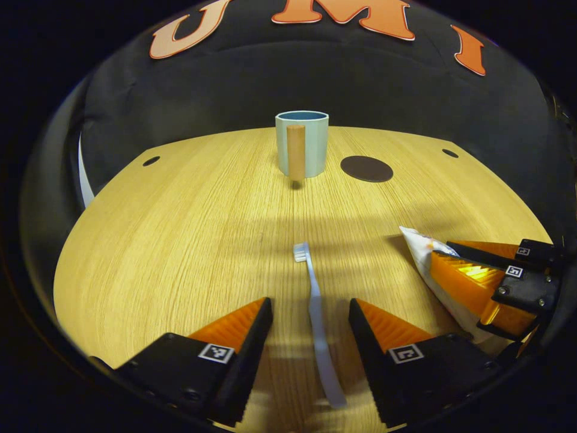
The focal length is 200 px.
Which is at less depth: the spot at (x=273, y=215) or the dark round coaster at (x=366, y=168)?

spot at (x=273, y=215)

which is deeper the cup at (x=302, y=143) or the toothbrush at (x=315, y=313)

cup

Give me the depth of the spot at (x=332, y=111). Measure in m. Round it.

0.47

